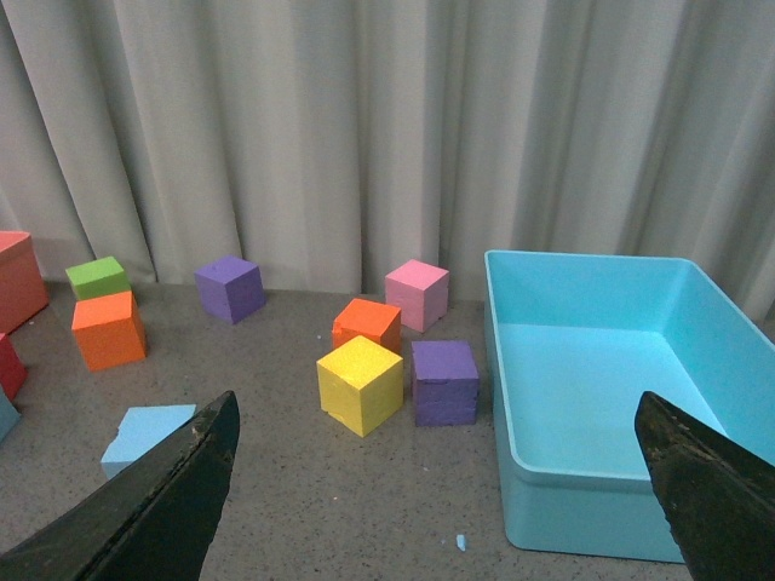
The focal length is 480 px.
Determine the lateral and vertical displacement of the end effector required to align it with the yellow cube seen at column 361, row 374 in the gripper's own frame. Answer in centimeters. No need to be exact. It's 3 centimeters to the left and 21 centimeters down in the gripper's frame.
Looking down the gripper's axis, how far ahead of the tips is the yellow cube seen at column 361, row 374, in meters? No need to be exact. Roughly 0.27 meters.
